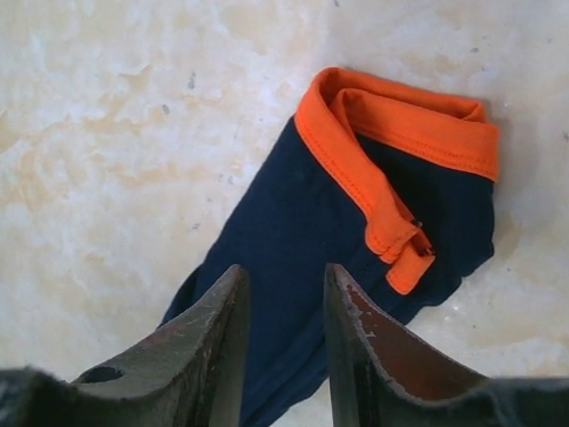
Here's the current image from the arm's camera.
Given the spot at pixel (236, 318) and the spot at pixel (149, 304), return the one closer to the camera.
=> The closer one is the spot at pixel (236, 318).
distance from camera to the spot at pixel (407, 202) in inches?
=> About 8.0 in.
how far apart the spot at pixel (149, 304) and the spot at pixel (407, 202)
Answer in inches.
=> Approximately 7.6 in.
What is the distance between the camera and the spot at pixel (67, 135) in inches?
=> Maybe 13.3 in.
What is the true 3D distance from the spot at pixel (184, 54) to the spot at pixel (236, 318) in inches?
=> Somewhere around 7.9 in.
Is the spot at pixel (368, 402) more in the foreground than the spot at pixel (86, 48)? Answer yes or no.
=> Yes
How far back from the lens is the spot at pixel (184, 54) in inches?
=> Close to 10.8 in.
